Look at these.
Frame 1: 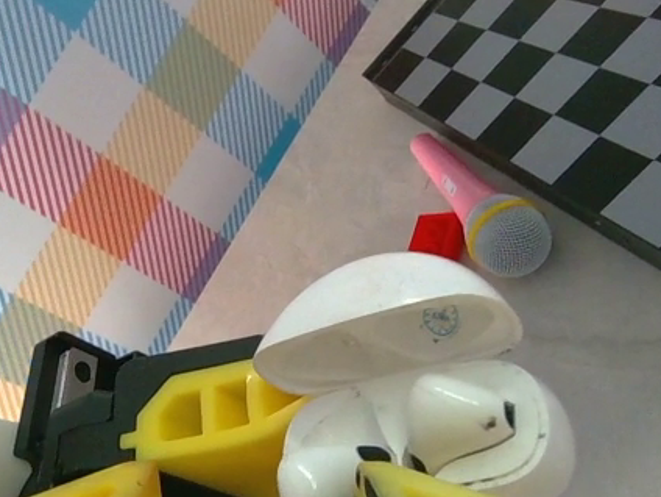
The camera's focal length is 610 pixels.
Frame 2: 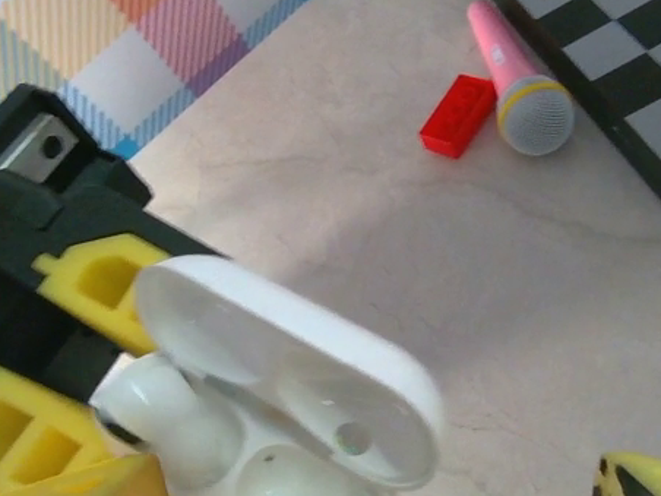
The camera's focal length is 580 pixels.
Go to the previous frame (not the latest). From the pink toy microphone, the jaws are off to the left as seen in the photo.
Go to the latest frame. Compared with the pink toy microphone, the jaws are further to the left in the image.
